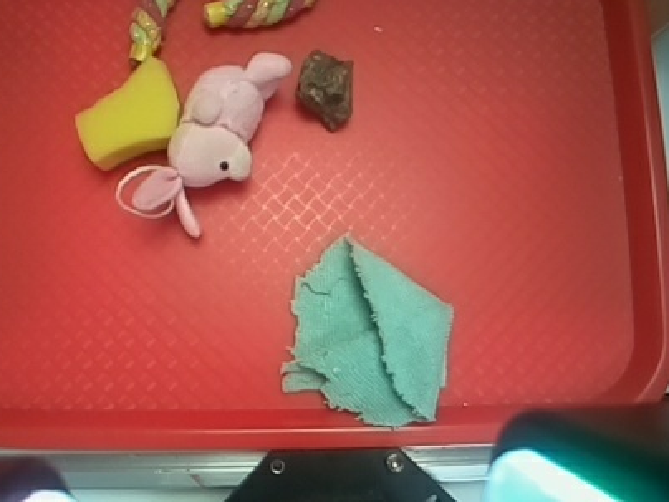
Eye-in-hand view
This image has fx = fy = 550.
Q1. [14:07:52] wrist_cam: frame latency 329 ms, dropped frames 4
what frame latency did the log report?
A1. 329 ms

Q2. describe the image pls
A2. A pink plush bunny, a yellow block, a rough brown lump, a folded teal cloth and some twisted multicolored pieces lie on a red tray, with part of a gripper at the bottom.

Q3. So how far away from us is the pink bunny at pixel 217,138 in this picture? (in centimetres) Roughly is fine.
A3. 26 centimeters

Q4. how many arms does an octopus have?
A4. eight

Q5. how far away is the crumpled teal cloth at pixel 370,333 from the camera in this shot
(in centimetres) Roughly is fine.
A5. 28 centimeters

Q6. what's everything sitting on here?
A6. a red plastic tray

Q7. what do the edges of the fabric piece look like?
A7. They're frayed, with little loose threads sticking out.

